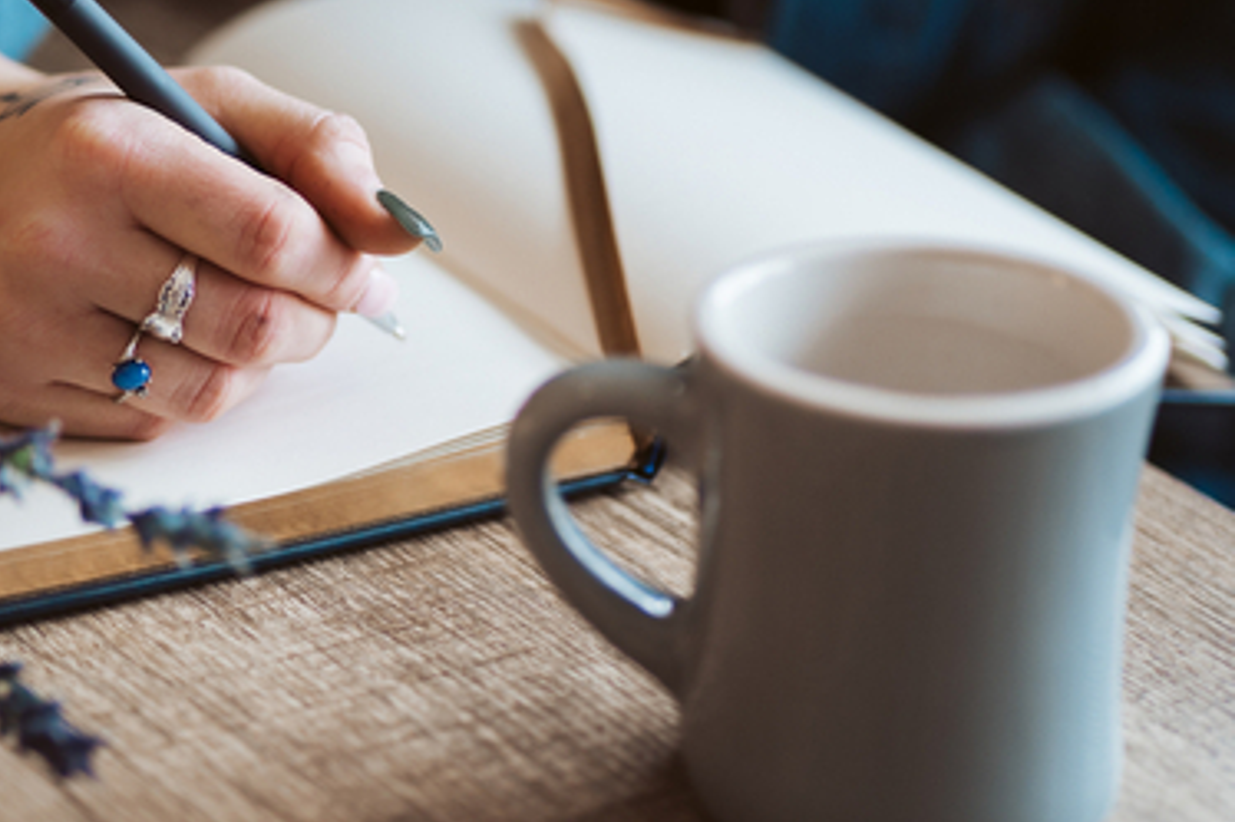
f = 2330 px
Please tell me whether the lavender sprig seen at x=87, y=490 or the black pen seen at x=107, y=34 is farther from the camera.

black pen

distance camera the mug rim
Measure in m. Leave out the unit.

0.387

What's the end-to-end length of the mug rim (m)? Leave out the unit.

0.079

